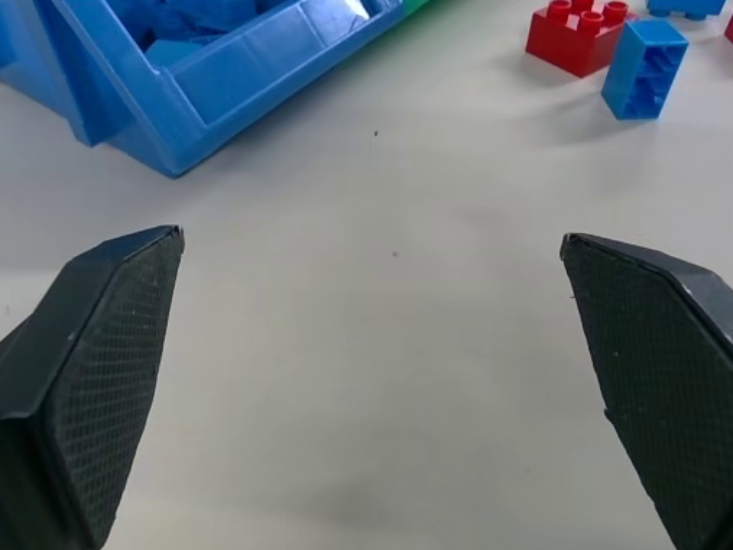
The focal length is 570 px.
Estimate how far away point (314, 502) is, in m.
0.12
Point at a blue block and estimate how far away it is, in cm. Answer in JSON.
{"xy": [649, 48], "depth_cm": 20.8}
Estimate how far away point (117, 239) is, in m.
0.09
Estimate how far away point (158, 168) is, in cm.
21.7
